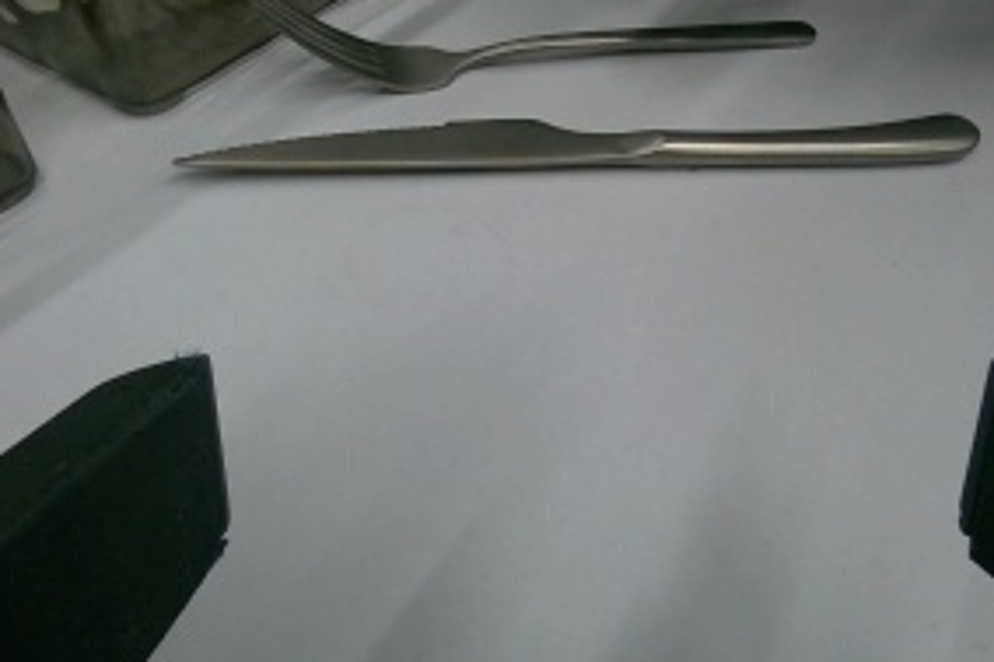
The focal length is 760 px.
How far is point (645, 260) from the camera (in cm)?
19.6
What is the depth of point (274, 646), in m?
0.129
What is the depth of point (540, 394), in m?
0.167
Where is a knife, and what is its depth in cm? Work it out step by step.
Location: (477, 145)
Opposite edges: (229, 149), (977, 139)
Size in the image = √((977 - 229)² + (149 - 139)²) = 748 px
Actual size ≈ 22.1 cm
Distance from the camera = focal length × actual size / size in the image = 760 × 22.1 / 748 = 22.5 cm
